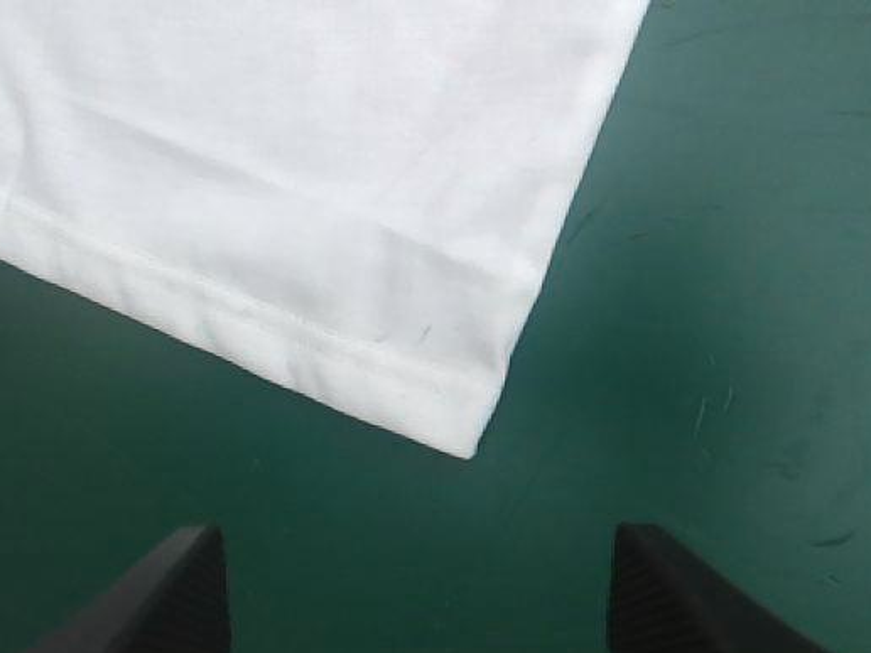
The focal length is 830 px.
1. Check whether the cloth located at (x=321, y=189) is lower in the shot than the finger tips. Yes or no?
No.
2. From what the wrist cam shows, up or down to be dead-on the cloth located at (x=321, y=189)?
Up.
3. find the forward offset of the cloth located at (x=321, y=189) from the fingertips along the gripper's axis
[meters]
0.133 meters.
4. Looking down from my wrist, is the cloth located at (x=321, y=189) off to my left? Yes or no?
Yes.
